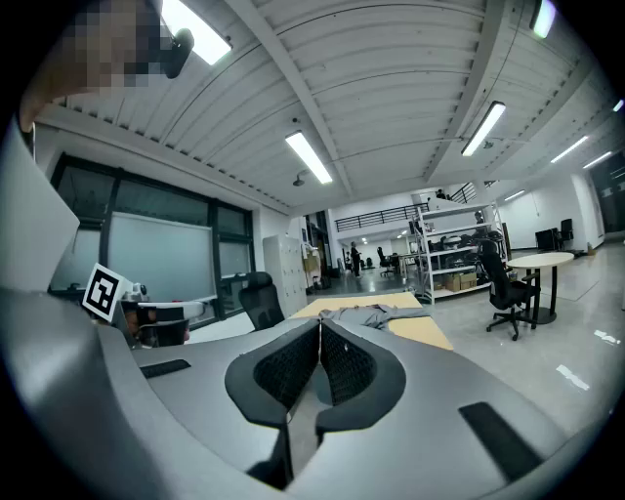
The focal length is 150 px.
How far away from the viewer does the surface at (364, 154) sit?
223.6 centimetres.
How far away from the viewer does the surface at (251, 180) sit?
255.0 centimetres.
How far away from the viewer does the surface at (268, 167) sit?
227.5 centimetres.
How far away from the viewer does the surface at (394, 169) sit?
269.8 centimetres.
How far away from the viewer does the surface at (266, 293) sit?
145.0 centimetres.
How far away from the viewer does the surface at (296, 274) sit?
327.6 centimetres.
